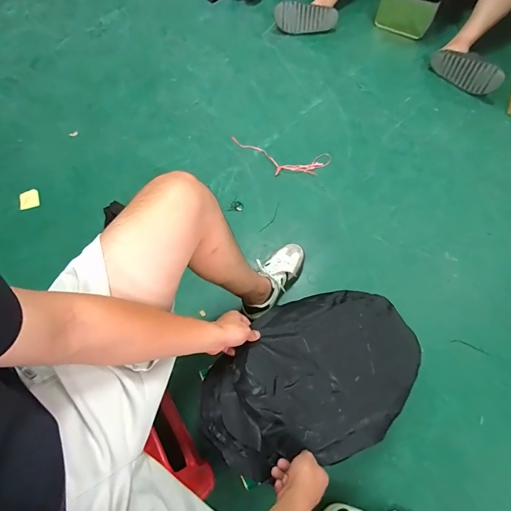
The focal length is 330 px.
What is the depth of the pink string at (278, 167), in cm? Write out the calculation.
Edges: (233, 141), (331, 158)
Actual size ≈ 36.8 cm
Apparent size = √((331 − 233)² + (158 − 141)²) = 99 px
Depth = focal length × actual size ÷ apparent size = 330 × 36.8 ÷ 99 = 122.7 cm
